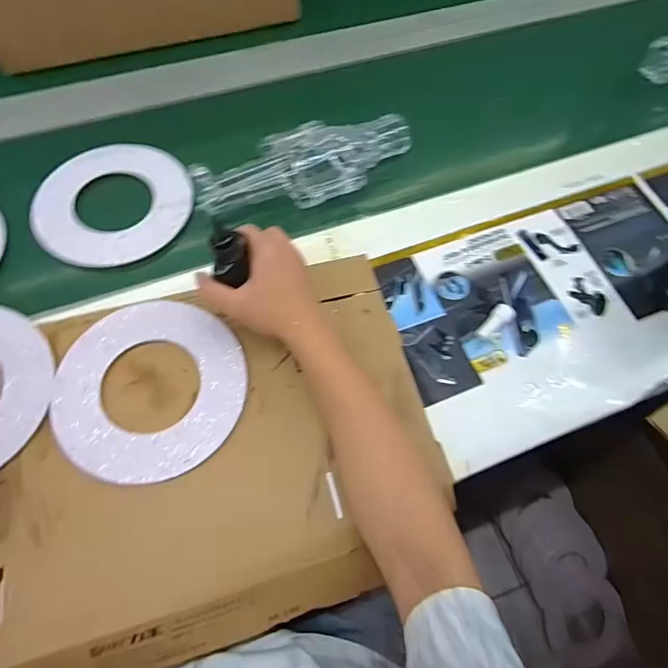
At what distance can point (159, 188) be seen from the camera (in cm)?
60.5

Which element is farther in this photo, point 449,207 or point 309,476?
point 449,207

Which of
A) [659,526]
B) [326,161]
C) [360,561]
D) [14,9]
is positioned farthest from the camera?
[659,526]

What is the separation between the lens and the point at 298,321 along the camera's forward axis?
0.449 meters

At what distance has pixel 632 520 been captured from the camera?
0.922m

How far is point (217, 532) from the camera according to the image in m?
0.455

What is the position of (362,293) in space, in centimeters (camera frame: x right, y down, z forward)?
(3.4, -4.8, 54.2)

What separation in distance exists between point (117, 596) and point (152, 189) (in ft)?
1.555

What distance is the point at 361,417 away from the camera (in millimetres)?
424

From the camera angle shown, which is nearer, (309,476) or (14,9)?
(309,476)

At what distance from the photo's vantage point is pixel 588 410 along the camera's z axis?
0.489 metres

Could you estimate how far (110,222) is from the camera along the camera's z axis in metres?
0.576

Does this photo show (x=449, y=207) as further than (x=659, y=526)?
No

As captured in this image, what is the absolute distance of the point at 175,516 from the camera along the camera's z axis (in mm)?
443

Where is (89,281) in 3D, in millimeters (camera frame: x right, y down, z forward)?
(-289, -61, 536)

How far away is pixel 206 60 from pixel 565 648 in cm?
143.2

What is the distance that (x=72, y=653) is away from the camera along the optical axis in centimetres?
38.7

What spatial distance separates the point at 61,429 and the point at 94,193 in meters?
0.316

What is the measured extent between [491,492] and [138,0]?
1234mm

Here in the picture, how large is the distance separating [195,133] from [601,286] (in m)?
0.704

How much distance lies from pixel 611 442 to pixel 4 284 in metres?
1.059

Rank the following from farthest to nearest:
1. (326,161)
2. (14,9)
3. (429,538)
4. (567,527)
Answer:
(567,527) > (14,9) > (326,161) > (429,538)

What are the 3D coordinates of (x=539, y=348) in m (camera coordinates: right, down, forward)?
(0.241, 0.017, 0.533)
